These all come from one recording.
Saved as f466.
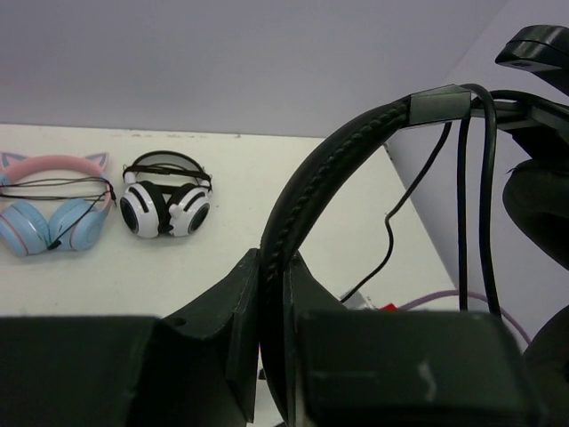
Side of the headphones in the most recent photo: left.
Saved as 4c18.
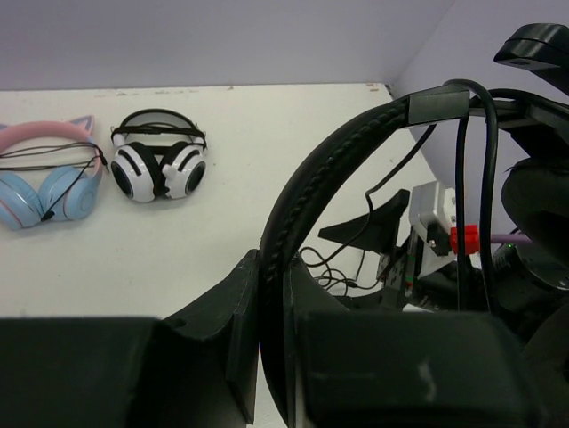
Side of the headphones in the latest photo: left.
